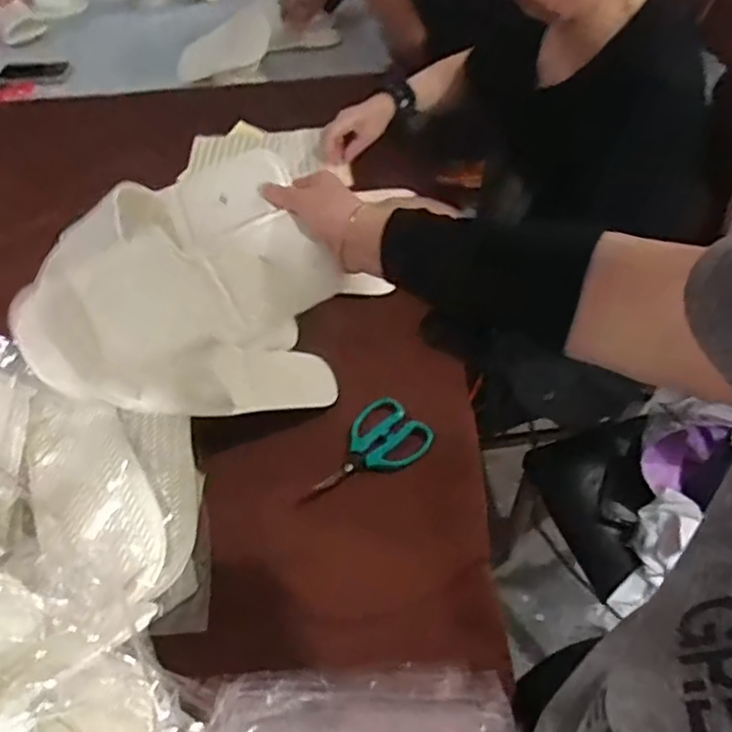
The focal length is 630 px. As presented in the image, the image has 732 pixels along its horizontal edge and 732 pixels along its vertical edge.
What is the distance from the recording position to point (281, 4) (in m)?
1.507

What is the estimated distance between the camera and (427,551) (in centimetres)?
66.0

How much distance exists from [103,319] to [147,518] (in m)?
0.184

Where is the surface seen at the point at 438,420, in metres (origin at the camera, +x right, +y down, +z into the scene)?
(0.085, 0.068, 0.729)

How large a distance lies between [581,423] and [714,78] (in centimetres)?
56.3

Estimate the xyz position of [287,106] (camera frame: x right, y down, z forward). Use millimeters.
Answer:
(-144, -468, 1241)

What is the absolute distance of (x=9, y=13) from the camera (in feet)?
5.492

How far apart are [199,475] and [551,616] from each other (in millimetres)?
944

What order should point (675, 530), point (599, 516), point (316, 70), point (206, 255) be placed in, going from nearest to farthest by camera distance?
point (206, 255) → point (675, 530) → point (599, 516) → point (316, 70)

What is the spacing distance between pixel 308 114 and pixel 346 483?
81.8 cm

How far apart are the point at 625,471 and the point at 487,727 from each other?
0.660 meters

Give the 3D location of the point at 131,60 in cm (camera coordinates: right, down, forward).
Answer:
(-49.2, -62.6, 142.5)

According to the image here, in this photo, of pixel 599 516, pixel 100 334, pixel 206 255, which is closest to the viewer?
pixel 100 334

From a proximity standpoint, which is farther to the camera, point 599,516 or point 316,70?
point 316,70

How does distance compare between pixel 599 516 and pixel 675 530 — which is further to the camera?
pixel 599 516

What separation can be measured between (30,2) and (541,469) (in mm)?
1689

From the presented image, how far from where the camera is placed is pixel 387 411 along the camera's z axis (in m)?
0.752

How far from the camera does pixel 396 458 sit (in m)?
0.708

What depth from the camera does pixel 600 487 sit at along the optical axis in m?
1.032

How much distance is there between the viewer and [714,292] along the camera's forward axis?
311 millimetres

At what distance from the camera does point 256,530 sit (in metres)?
0.635

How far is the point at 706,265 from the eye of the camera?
32.3cm
